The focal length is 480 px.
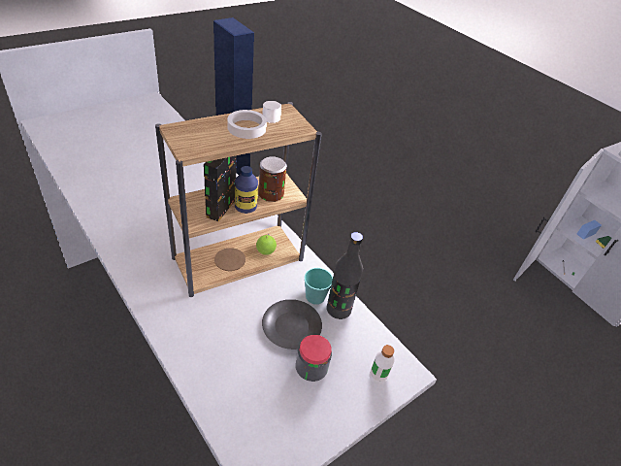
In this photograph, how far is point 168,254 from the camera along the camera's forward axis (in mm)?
1521

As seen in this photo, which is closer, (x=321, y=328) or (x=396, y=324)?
(x=321, y=328)

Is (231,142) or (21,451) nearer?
(231,142)

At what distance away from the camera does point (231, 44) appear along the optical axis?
228.0cm

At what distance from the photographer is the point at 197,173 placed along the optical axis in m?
1.835

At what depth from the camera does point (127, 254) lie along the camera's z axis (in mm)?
1502

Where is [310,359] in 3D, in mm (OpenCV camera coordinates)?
(1, 314, 1197)

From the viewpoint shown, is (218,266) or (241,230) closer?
(218,266)

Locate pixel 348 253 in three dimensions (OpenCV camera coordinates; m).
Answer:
(0.100, 0.055, 1.265)

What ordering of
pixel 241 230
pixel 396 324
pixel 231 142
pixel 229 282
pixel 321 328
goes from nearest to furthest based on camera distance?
pixel 231 142, pixel 321 328, pixel 229 282, pixel 241 230, pixel 396 324

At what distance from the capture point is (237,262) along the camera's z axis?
4.932 feet

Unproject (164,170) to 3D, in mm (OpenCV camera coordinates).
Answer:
(-385, -165, 1273)

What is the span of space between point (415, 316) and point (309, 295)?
1.315 m

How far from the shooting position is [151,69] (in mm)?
2162

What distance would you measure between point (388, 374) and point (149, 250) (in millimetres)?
820

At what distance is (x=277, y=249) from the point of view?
1.568 meters

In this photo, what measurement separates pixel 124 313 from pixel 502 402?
186.3 cm

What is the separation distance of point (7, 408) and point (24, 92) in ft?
4.208

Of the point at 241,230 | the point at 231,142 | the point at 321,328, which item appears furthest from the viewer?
the point at 241,230

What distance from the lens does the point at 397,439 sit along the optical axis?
208.0cm

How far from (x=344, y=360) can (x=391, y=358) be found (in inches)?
6.05

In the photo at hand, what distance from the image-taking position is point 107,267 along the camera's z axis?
1.457 m

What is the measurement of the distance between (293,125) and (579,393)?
203.1cm
